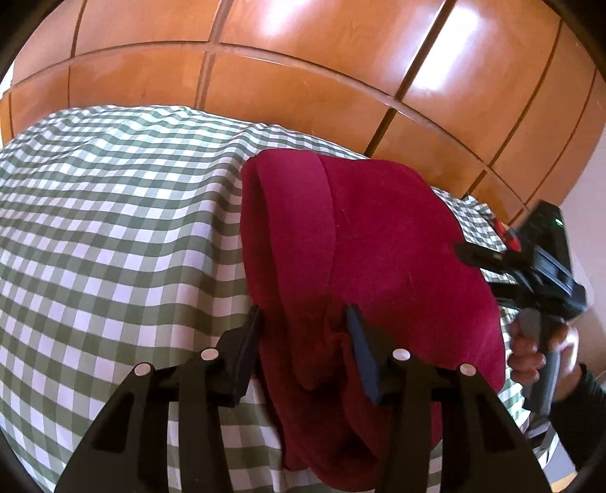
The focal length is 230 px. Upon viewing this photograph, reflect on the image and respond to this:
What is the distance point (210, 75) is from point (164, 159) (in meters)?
0.24

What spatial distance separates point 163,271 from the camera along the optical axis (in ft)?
0.47

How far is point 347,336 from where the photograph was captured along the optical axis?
0.345ft

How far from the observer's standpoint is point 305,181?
0.16m

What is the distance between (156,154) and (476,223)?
0.65 m

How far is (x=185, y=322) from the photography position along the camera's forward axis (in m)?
0.12

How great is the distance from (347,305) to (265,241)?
65 mm

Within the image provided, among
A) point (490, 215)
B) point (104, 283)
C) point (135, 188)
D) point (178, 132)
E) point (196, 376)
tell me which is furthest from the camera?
point (490, 215)

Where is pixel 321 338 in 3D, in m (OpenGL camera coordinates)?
(0.009, -0.041, -0.111)

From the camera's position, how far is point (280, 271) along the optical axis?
0.429ft

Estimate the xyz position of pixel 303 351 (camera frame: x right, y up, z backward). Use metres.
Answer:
(0.001, -0.047, -0.108)

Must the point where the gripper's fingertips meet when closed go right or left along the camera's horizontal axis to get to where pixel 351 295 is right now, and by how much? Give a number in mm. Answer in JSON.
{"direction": "right", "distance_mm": 28}

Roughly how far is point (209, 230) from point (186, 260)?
34 mm

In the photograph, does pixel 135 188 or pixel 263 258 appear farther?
pixel 135 188

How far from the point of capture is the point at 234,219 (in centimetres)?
19.6

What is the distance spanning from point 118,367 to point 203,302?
72 millimetres

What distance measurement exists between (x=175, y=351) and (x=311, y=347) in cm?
7.5

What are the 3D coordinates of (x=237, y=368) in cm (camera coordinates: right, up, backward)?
(-2.2, -3.8, -7.1)

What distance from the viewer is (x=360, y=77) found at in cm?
34.3

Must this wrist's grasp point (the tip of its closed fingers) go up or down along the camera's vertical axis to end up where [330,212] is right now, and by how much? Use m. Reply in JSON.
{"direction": "up", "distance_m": 0.063}

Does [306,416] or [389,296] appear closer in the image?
[306,416]

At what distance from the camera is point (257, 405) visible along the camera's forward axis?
10.6cm

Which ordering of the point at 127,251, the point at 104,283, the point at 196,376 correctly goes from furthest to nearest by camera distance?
1. the point at 127,251
2. the point at 104,283
3. the point at 196,376

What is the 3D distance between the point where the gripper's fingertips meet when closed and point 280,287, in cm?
2.1

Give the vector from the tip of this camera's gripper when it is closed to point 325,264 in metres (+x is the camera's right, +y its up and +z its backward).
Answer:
(0.014, 0.030, -0.004)

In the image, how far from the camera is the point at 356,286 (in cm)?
13.4

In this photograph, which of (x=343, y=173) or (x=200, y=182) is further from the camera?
(x=200, y=182)
